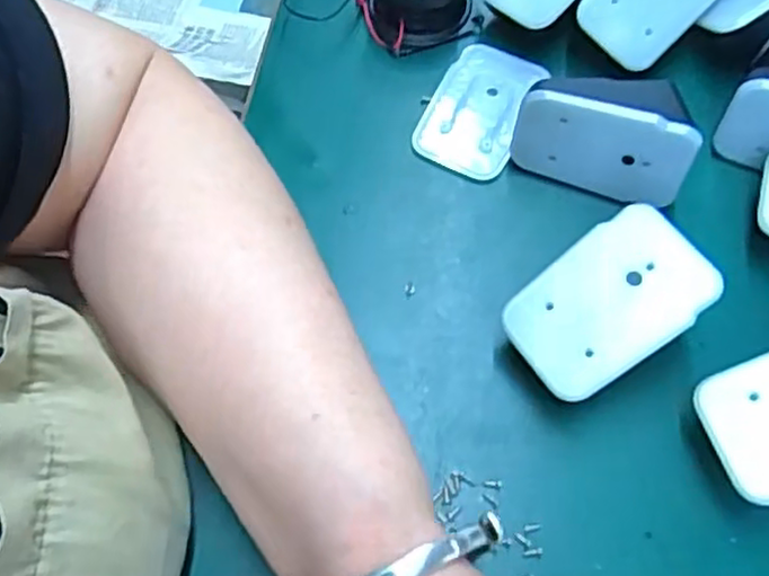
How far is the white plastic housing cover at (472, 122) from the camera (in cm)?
35.0
